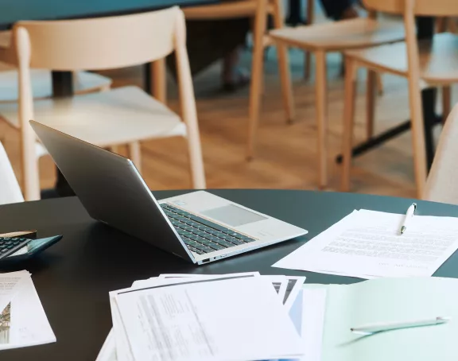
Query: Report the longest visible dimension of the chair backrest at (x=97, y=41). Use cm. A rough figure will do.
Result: 42 cm
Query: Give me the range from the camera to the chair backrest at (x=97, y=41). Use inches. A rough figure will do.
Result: 117 in
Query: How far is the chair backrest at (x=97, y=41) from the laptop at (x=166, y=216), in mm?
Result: 1228 mm
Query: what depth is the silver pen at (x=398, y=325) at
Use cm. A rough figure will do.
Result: 167 cm
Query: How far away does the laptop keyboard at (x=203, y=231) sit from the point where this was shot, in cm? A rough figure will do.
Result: 196 cm
